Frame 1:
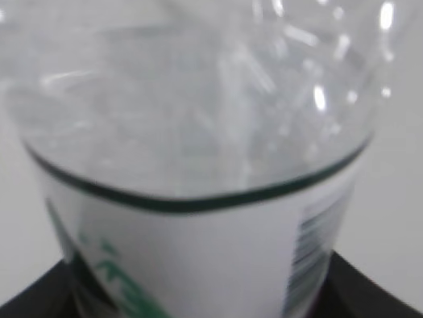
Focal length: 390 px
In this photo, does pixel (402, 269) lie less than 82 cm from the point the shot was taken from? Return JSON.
{"value": true}
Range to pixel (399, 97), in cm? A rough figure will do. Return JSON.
{"value_cm": 39}
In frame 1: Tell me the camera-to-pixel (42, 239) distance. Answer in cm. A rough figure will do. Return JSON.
{"value_cm": 42}
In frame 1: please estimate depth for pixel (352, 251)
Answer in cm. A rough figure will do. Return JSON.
{"value_cm": 37}
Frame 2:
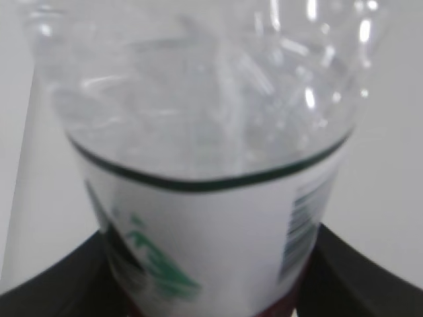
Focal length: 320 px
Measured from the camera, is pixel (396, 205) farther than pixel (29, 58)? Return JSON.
{"value": false}
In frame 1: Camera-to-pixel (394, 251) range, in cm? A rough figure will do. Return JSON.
{"value_cm": 36}
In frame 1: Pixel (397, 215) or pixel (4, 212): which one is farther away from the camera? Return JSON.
{"value": "pixel (4, 212)"}
